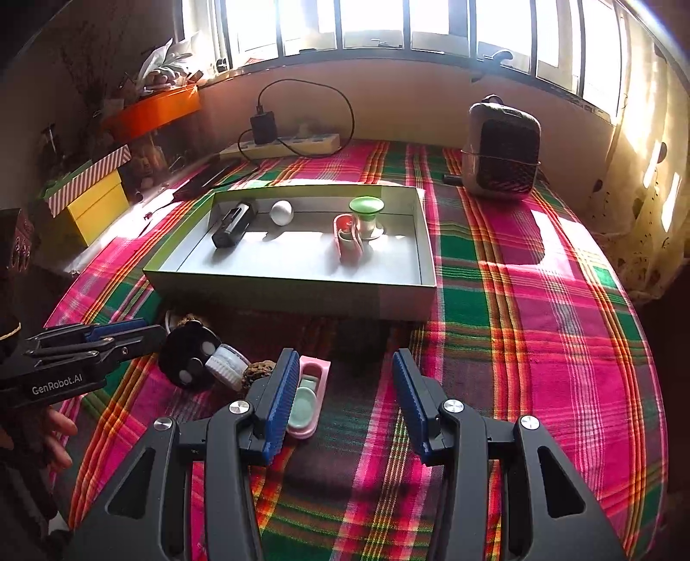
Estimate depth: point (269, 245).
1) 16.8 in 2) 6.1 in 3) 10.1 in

3

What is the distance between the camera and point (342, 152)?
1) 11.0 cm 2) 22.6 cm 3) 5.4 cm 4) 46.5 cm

4

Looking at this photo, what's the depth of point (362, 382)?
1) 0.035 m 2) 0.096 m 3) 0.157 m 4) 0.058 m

3

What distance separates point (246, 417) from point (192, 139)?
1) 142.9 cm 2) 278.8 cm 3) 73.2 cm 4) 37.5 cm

3

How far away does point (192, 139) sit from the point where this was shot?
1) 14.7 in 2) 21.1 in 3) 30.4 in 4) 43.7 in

2

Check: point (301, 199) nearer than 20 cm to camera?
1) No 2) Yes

1

